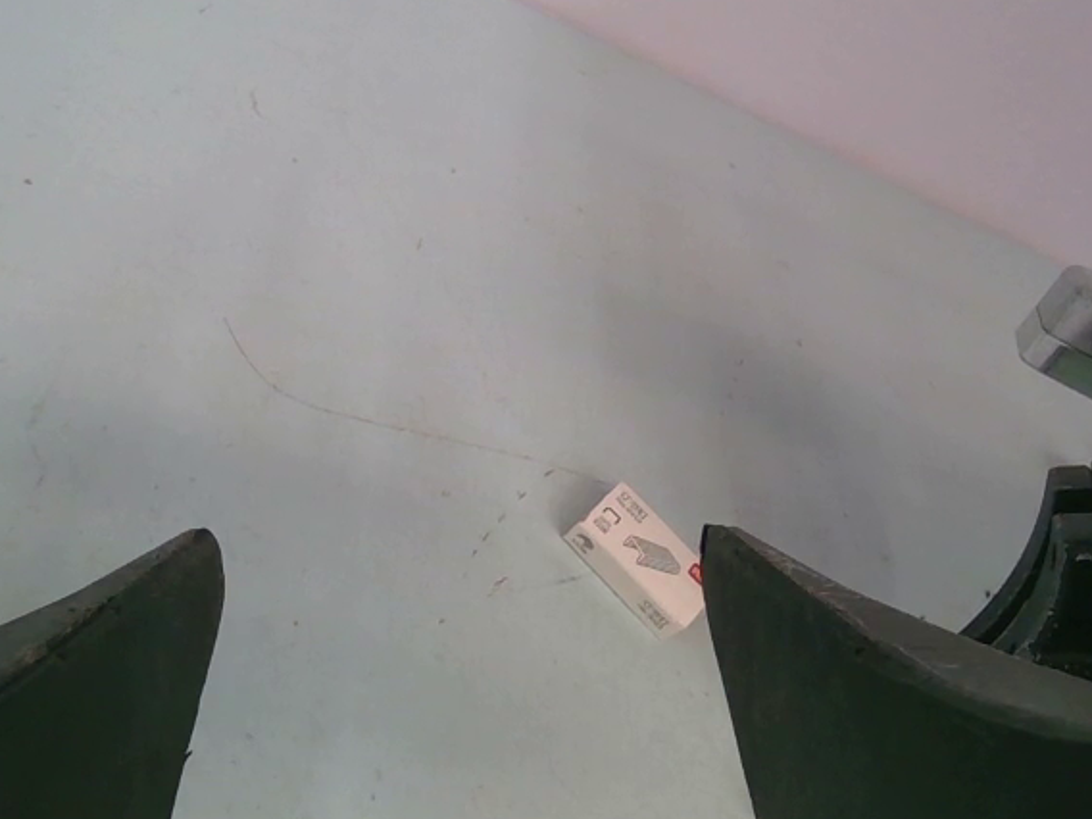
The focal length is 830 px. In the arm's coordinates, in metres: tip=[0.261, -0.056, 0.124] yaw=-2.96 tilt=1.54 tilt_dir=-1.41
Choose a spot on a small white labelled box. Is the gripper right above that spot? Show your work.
Small white labelled box: at (643, 562)
Going straight down, the gripper lands at: (303, 747)
Gap right in the picture ~ 0.113 m
Gap up in the picture ~ 0.075 m
Picture right, in the arm's axes = (cos(yaw), sin(yaw)) = (cos(-2.96), sin(-2.96)) = (-0.984, -0.181)
Picture up, in the arm's axes = (-sin(yaw), cos(yaw)) = (0.181, -0.984)
Move = gap right * picture right + gap up * picture up = 0.113 * (-0.984, -0.181) + 0.075 * (0.181, -0.984) = (-0.098, -0.094) m
New position = tip + move = (0.261, -0.056) + (-0.098, -0.094) = (0.163, -0.150) m
Distance to move = sqrt((-0.098)**2 + (-0.094)**2) = 0.136 m
Lined up (within 0.02 m)? 0.136 >= 0.02, so no
